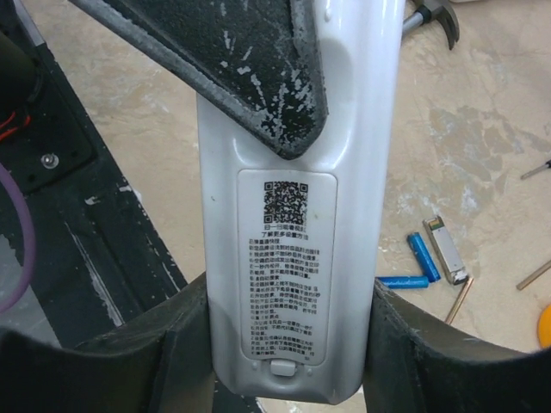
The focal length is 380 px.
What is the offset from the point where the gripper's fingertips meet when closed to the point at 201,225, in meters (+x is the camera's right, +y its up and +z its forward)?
(-0.068, 0.012, 0.172)

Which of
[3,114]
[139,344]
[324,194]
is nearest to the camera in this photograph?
[139,344]

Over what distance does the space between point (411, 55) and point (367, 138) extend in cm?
30.9

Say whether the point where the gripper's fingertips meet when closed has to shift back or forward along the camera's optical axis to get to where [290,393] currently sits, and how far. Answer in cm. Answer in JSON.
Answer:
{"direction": "back", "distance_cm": 4.3}

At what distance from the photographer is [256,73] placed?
75 millimetres

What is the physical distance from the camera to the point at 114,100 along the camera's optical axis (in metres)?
0.346

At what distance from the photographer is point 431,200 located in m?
0.318

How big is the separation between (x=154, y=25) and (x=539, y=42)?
1.350 ft

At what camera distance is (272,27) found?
0.072 m

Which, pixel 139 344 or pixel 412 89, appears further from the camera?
pixel 412 89

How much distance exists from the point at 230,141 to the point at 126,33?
31 millimetres

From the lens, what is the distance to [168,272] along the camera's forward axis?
0.314m

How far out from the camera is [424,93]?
0.340 metres

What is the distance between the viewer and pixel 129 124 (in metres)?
0.341

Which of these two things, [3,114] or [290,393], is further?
[3,114]

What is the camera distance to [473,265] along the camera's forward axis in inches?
12.03

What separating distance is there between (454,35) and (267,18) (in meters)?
0.343

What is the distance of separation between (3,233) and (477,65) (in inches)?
17.63

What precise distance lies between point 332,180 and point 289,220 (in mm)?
15

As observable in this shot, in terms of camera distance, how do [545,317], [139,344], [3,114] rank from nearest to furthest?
[139,344] → [545,317] → [3,114]

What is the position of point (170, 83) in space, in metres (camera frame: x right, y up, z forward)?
(-0.096, 0.113, 0.348)

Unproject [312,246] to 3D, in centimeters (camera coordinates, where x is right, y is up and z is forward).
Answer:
(0.9, -1.0, 9.5)

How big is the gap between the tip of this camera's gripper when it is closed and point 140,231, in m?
0.212

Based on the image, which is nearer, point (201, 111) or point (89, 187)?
point (201, 111)

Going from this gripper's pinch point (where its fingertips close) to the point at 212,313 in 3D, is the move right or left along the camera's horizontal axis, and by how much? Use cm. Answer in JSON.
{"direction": "left", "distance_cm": 2.1}

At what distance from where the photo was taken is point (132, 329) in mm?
83

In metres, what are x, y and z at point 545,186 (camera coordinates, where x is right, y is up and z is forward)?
(0.240, 0.018, 0.318)
